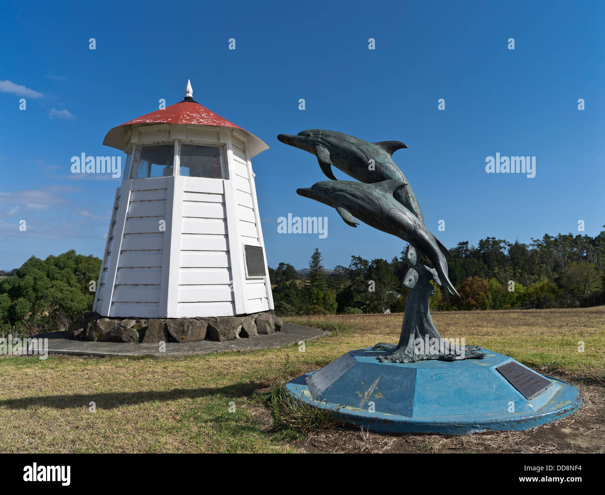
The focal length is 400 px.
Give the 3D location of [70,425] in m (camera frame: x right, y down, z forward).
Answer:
(-3.12, 2.39, 5.35)

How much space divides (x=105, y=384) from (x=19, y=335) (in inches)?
570

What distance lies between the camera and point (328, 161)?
6.48 m

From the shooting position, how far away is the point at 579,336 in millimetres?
11867

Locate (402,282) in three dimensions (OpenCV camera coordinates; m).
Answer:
(1.50, 0.53, 5.95)

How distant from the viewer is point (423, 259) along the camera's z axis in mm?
6176

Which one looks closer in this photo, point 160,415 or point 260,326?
point 160,415

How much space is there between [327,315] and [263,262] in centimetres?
1013

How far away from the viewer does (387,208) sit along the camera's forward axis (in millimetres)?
5961

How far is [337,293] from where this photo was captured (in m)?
40.4

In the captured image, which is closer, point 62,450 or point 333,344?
point 62,450

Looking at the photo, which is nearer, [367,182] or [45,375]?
[367,182]

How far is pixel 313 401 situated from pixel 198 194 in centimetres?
798

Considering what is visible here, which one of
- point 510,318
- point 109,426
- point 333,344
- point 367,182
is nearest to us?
point 109,426

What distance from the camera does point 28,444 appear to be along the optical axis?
15.4ft

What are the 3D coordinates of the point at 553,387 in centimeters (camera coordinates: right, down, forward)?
(381, 212, 604)

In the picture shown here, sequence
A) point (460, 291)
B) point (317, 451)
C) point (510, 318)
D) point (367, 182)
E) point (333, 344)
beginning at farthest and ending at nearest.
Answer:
point (460, 291) > point (510, 318) > point (333, 344) > point (367, 182) > point (317, 451)

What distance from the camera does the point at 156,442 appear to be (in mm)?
4660

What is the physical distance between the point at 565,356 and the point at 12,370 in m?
12.3

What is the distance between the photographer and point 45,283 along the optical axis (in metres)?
18.8

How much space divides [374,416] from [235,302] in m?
7.50

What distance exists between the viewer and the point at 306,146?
22.1ft

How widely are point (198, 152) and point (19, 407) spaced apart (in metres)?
8.26
